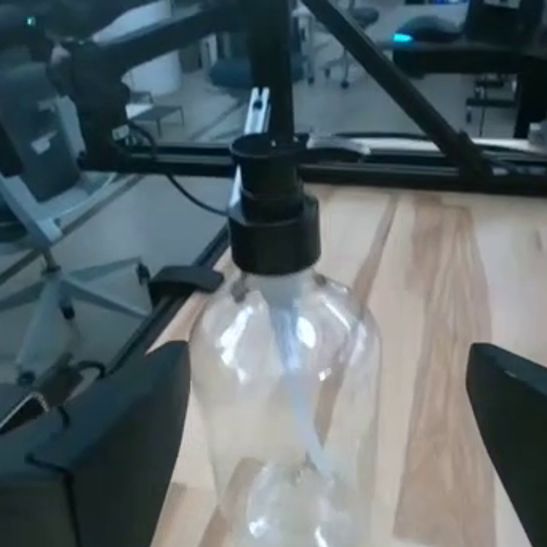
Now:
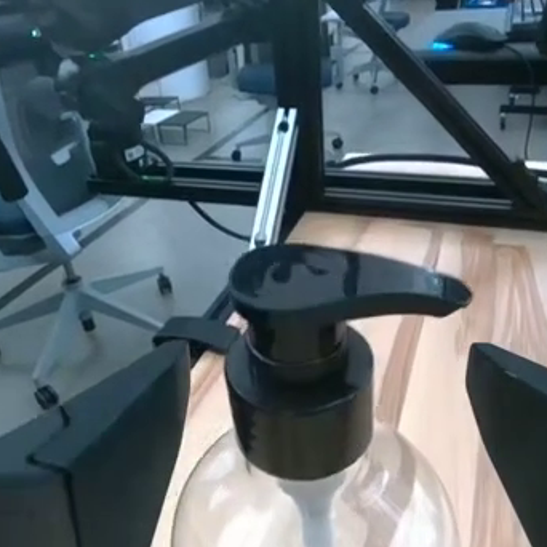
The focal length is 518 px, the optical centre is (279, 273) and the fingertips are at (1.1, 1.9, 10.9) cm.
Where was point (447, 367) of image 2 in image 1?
[398, 297]
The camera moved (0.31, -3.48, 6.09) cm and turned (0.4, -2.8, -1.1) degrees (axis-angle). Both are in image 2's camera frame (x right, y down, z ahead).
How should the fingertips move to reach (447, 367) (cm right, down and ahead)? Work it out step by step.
In image 1: (398, 297)
Lens distortion: small
Corrected for the turn = (398, 297) rotated by (-0.4, 2.8, 1.1) degrees = (424, 304)
Disparity in y = 304 - 367 = -63 px
Pixels from centre = 304 - 273 = 31 px
Depth = (focal length * move down - pixels from centre * move ahead) / disparity = (518 * (-3.48) - 31 * 6.09) / (-63) = (-1802.64 - 188.79) / (-63) = -1991.43 / (-63) = 31.6 cm
Right of the camera = (x - centre x) * depth / focal length = (447 - 279) * 31.6 / 518 = 10.2 cm
Down from the camera = (y - centre y) * depth / focal length = (367 - 273) * 31.6 / 518 = 5.7 cm
Offset = (right, down, depth) - fingertips = (10.2, 5.7, 31.6) - (1.1, 1.9, 10.9) = (9.1, 3.8, 20.7) cm
Would closing now pinch that exact spot? no
